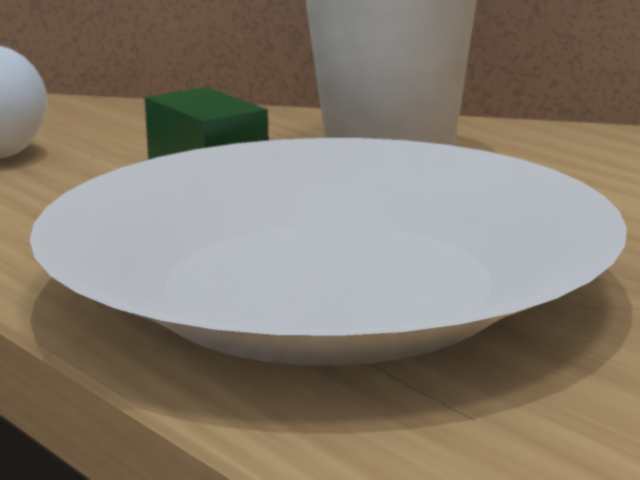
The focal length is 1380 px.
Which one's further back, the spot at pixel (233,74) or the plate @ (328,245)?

The spot at pixel (233,74).

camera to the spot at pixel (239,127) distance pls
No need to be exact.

Roughly 46 cm.

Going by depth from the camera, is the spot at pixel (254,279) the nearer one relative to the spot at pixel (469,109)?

Yes.

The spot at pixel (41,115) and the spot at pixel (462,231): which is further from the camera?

The spot at pixel (41,115).

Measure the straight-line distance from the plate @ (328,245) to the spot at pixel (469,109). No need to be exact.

Roughly 17 cm.

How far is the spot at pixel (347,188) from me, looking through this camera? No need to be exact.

Roughly 44 cm.

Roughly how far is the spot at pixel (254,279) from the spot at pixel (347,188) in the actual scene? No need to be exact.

Roughly 7 cm.

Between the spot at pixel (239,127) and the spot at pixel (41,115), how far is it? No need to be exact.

Roughly 9 cm.

